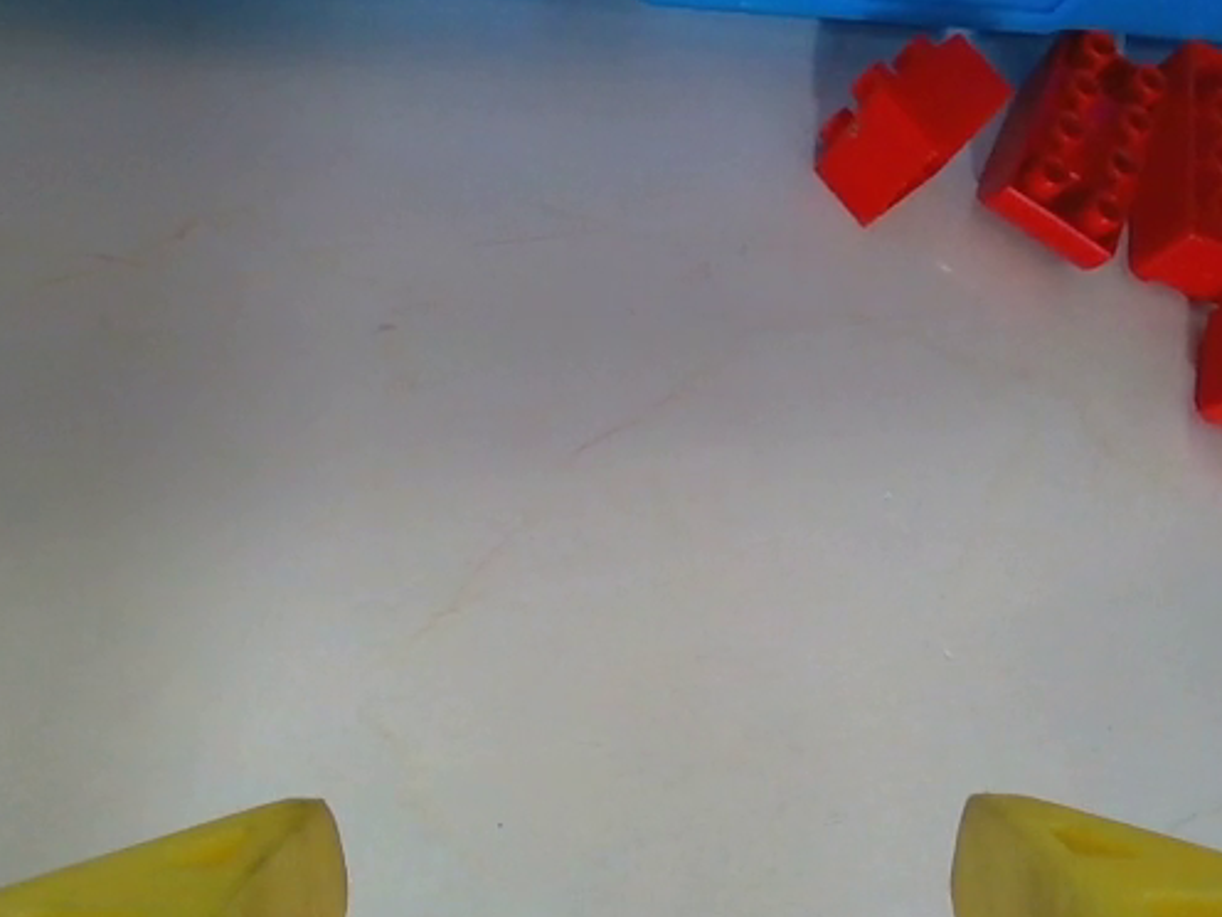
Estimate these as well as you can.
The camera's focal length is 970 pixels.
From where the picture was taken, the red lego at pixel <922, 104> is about 20.8 cm away.
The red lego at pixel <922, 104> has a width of 2.6 cm.
